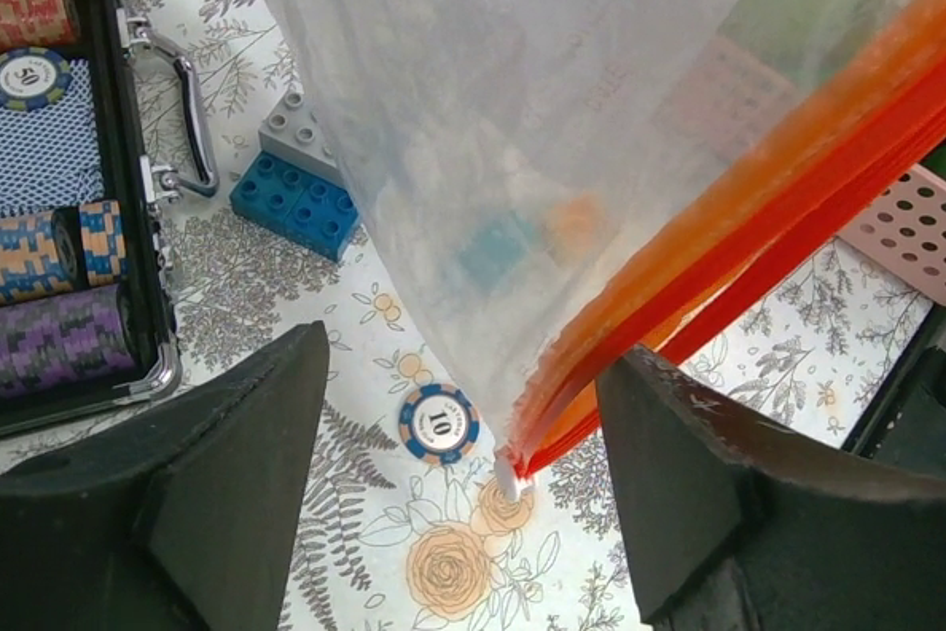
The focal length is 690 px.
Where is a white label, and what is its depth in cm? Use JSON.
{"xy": [438, 415], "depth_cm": 34.2}
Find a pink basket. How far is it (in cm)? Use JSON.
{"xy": [940, 241], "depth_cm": 38.5}
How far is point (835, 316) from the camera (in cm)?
41.1
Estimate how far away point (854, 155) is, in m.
0.10
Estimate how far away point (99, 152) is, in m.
0.34
